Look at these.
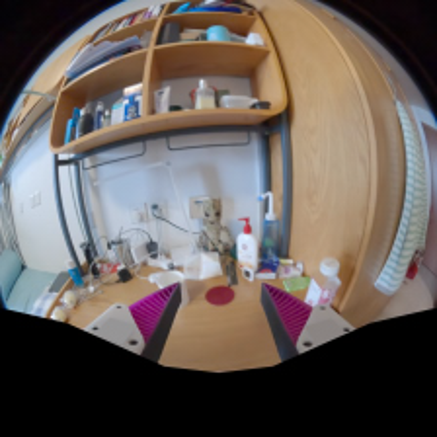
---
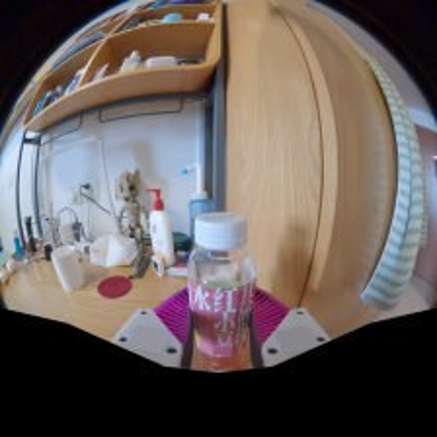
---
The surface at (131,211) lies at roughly 45.3 cm from the camera.
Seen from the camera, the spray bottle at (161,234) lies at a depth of 38.3 cm.
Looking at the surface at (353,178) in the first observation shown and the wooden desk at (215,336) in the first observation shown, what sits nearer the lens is the surface at (353,178) in the first observation shown.
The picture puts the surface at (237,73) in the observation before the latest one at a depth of 51.6 cm.
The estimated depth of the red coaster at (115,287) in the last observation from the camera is 30.0 cm.
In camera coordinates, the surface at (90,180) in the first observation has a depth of 60.4 cm.
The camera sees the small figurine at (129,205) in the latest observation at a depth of 44.5 cm.
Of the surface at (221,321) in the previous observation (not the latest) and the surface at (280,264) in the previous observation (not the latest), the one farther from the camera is the surface at (280,264) in the previous observation (not the latest).
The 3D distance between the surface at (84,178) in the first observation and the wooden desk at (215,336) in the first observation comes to 81.8 cm.
